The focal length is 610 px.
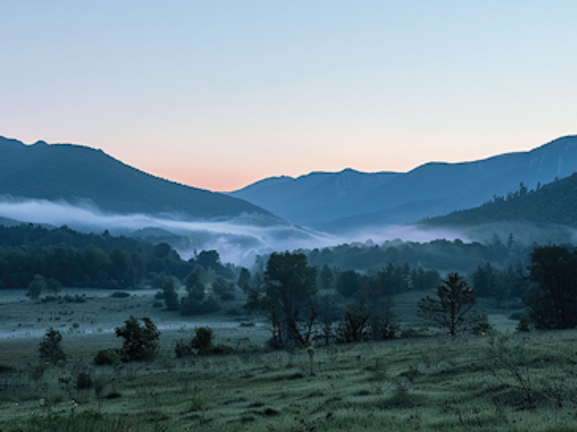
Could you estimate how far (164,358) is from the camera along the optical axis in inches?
1890

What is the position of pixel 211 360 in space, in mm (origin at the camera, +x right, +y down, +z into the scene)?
(-4956, 9475, 41073)

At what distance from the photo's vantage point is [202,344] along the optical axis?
49569mm

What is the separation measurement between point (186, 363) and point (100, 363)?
864 centimetres

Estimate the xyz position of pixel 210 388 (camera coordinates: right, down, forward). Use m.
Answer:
(-3.07, 6.88, 24.96)

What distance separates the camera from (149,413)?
62.0 feet

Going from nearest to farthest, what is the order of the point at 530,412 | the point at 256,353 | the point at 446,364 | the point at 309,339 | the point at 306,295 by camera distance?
the point at 530,412
the point at 446,364
the point at 256,353
the point at 309,339
the point at 306,295

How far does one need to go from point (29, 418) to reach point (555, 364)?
1688cm

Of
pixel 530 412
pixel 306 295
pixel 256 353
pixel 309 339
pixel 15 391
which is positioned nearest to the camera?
pixel 530 412

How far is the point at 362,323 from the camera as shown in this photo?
53051 mm

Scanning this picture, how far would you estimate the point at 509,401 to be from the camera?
51.9ft

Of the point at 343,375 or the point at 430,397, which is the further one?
the point at 343,375

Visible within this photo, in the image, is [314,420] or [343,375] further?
[343,375]

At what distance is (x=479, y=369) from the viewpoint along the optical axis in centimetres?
2166

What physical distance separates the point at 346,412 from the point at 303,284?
201 ft

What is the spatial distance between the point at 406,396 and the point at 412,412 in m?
1.86

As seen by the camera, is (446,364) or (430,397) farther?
(446,364)

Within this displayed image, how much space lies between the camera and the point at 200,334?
4974 centimetres

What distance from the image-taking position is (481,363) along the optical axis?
22530 mm

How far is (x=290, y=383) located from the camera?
79.6 feet

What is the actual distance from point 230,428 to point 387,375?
9.41 metres

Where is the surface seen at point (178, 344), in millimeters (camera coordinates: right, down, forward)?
(-9101, 10757, 52554)

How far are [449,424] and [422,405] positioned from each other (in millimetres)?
2798
